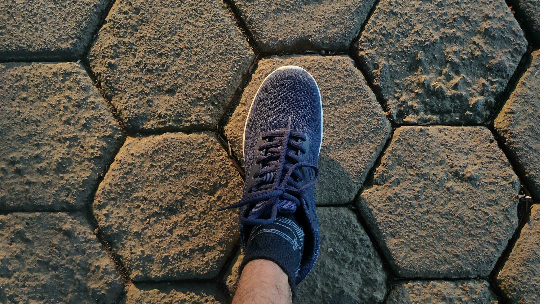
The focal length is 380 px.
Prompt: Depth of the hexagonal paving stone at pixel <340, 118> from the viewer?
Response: approx. 0.509 m

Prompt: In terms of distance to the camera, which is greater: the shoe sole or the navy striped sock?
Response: the shoe sole

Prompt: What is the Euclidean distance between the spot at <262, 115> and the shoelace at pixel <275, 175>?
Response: approx. 0.088 m

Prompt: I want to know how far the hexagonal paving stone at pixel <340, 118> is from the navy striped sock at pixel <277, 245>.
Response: approx. 0.197 m

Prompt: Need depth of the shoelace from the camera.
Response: approx. 0.464 m

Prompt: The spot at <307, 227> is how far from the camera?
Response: approx. 0.441 m

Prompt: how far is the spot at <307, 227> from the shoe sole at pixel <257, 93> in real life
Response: approx. 0.190 m

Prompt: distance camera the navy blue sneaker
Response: approx. 0.475 m

